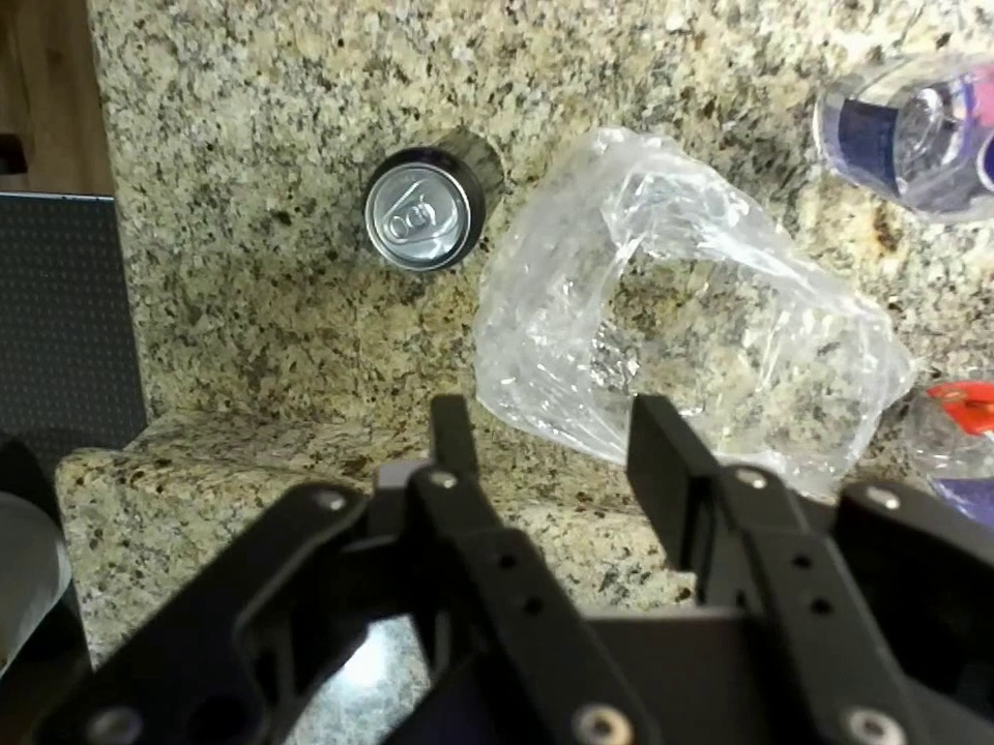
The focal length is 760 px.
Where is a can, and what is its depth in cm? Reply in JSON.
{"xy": [434, 187], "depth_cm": 37.6}
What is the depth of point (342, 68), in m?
0.48
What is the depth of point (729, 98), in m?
0.44
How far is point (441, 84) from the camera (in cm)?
47.0
